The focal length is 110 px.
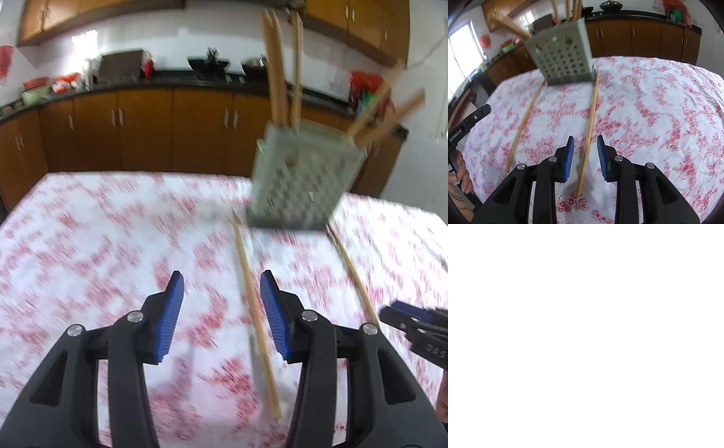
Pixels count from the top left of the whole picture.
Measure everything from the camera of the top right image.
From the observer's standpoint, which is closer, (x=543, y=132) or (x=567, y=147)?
(x=567, y=147)

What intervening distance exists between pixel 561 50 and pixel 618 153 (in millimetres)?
208

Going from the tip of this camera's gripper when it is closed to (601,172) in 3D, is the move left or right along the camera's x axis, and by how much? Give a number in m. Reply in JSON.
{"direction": "right", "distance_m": 0.018}

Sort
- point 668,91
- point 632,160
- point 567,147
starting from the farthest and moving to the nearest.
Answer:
point 668,91
point 632,160
point 567,147

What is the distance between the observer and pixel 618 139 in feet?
0.460

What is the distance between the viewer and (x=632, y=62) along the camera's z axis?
26.5 cm

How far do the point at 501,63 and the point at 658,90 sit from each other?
1956mm

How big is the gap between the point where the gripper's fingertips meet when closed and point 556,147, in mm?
55

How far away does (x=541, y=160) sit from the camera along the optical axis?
0.143 m

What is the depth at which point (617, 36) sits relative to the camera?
3.234 ft

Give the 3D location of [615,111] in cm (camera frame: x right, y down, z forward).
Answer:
(5.0, -0.1, 17.2)

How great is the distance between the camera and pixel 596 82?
0.231 m

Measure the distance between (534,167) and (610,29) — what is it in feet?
4.467

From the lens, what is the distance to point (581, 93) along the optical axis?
221 mm

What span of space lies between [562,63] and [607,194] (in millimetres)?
246

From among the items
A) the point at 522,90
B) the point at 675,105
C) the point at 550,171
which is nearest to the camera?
the point at 550,171

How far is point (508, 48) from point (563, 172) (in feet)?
7.939

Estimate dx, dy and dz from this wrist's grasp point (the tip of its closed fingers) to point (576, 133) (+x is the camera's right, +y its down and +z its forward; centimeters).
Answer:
(-1.5, -0.4, 3.3)

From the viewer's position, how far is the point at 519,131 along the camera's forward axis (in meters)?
0.190

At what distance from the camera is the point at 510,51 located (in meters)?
1.254

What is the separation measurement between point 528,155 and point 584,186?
0.353 feet

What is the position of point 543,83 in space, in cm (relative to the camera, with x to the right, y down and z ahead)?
(-12.7, -8.5, 29.0)

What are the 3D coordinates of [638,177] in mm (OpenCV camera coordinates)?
(39, 48, 60)

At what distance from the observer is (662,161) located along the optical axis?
0.102 m

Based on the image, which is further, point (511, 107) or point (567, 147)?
point (511, 107)

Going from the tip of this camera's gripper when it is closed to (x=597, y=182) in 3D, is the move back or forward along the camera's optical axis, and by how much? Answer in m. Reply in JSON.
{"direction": "back", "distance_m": 0.020}

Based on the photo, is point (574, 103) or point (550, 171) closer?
point (550, 171)
